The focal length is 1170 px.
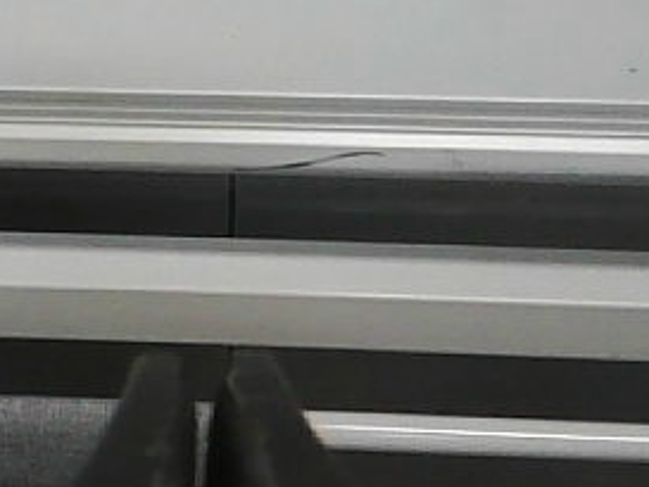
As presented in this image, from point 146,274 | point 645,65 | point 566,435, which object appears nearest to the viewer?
point 645,65

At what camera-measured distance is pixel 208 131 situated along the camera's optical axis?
0.245 m

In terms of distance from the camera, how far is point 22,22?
22.6cm

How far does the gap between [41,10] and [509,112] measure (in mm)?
97

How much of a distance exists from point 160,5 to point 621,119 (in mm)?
97

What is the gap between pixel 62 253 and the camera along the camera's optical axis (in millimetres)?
272

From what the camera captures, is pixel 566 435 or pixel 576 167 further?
pixel 566 435

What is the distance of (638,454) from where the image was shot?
1.068 feet

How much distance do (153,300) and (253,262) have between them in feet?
0.084

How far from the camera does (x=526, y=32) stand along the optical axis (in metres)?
0.231

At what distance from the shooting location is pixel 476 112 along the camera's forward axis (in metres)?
0.244

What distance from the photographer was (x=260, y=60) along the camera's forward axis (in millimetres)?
234

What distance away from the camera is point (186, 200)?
259 millimetres

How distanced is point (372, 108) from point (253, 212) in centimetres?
3.9

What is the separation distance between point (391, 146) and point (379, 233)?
29mm

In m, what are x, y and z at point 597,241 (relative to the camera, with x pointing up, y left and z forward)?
(0.001, -0.061, 0.274)

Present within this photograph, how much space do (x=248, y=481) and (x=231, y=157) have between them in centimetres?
16.3

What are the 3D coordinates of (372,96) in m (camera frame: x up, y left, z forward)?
(0.030, -0.010, 0.240)

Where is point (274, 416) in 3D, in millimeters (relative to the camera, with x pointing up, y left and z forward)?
(-14, 4, 99)

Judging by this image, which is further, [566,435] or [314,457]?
[566,435]

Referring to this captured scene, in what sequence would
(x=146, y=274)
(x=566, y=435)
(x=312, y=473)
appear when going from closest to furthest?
(x=312, y=473), (x=146, y=274), (x=566, y=435)

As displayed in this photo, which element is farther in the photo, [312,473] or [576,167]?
[576,167]

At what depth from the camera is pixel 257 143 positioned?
0.806 ft
